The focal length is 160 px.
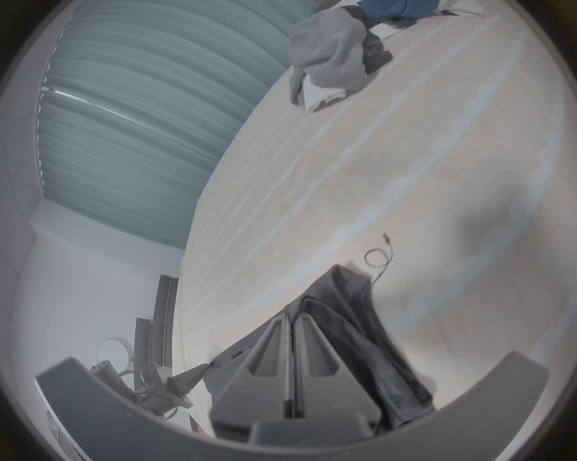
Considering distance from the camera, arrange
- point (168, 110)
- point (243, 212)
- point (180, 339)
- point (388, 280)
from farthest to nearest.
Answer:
point (168, 110) → point (180, 339) → point (243, 212) → point (388, 280)

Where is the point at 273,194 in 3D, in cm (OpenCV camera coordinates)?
(-2.5, -5.8, 25.7)

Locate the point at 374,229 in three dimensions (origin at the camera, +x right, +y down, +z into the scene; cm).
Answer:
(6.7, -0.1, 11.7)

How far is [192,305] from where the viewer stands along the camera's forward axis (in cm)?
45.7

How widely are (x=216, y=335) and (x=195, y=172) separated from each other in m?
1.62

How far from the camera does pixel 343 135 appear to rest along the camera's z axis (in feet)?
0.57

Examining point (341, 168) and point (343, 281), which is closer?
point (343, 281)

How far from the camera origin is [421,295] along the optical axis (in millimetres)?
77

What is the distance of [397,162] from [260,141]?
0.42m

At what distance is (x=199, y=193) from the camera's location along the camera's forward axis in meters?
1.63

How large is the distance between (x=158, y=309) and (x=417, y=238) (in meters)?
2.52

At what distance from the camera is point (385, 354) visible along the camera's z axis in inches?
2.96

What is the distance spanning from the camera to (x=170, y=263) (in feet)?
6.61

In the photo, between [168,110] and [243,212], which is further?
[168,110]

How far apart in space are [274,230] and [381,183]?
14.7 centimetres

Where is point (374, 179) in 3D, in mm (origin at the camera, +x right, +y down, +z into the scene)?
(76, -45, 128)

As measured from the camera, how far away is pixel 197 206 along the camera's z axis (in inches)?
47.36

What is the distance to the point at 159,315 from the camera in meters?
1.53

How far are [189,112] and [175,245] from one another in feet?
6.30

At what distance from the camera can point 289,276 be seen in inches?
6.71

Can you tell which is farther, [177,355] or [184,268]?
[184,268]

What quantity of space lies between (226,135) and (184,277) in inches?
47.45

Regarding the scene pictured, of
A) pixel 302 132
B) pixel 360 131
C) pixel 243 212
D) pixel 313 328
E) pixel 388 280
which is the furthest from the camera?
pixel 243 212
